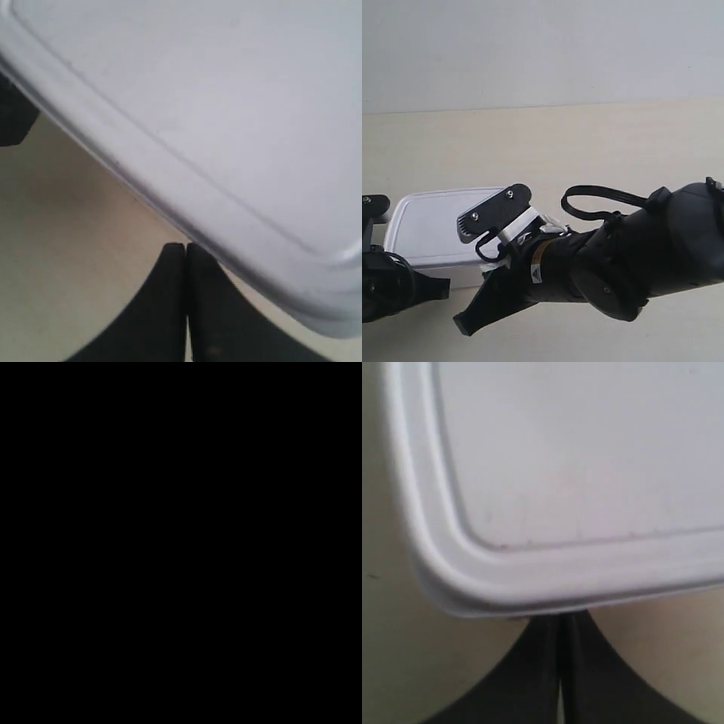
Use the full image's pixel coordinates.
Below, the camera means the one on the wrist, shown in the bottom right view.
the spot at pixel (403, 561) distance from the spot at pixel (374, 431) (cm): 6.0
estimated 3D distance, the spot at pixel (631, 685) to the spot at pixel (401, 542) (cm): 11.9
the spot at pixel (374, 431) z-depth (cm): 16.7
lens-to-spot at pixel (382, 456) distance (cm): 16.5
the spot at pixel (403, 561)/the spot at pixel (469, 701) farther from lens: spot at pixel (403, 561)
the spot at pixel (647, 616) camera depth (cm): 16.3
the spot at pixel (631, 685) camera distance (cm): 7.2
